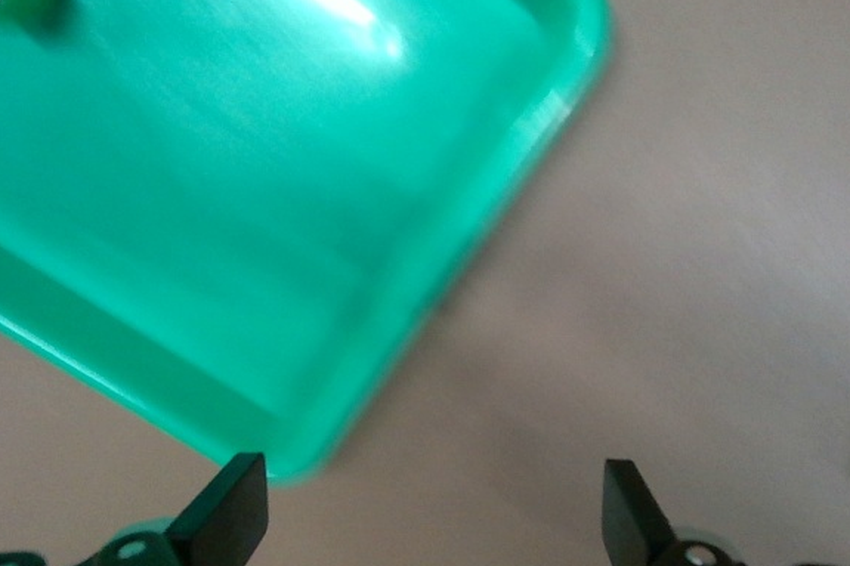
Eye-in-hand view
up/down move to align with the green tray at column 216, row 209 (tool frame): 8.3 cm up
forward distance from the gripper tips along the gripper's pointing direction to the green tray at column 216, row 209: 9.2 cm
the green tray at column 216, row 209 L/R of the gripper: left
